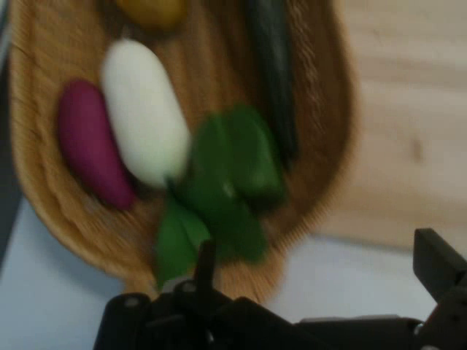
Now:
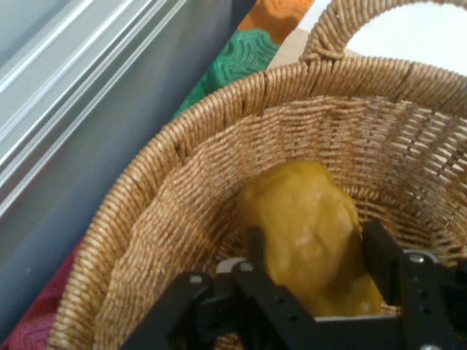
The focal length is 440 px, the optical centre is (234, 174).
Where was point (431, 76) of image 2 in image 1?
out of view
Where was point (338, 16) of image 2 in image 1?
out of view
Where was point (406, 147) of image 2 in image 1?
out of view
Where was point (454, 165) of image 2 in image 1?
out of view
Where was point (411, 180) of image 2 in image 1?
out of view
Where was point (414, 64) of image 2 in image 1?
out of view
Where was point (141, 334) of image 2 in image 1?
on the gripper
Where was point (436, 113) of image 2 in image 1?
out of view
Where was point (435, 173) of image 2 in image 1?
out of view
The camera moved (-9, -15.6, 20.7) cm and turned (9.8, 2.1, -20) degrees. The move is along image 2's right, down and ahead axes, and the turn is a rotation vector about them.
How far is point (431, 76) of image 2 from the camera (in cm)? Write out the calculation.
Match in image 1: out of view, so can't triangulate
Depth by eye: about 22.7 cm
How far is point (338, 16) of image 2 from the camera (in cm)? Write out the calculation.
Match in image 1: out of view, so can't triangulate
Depth by eye: about 21.0 cm
